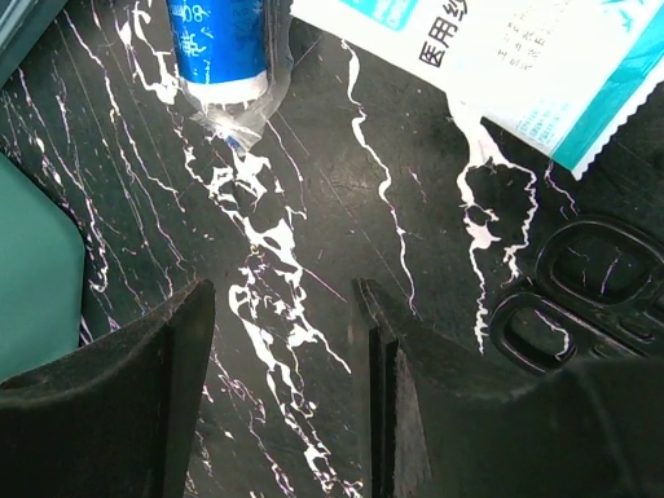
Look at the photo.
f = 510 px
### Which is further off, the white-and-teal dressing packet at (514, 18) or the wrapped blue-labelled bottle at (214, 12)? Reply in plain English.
My answer is the wrapped blue-labelled bottle.

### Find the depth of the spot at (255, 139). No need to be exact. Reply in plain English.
That's 7 inches.

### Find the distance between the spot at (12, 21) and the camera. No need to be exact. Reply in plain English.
I'd say 8 inches.

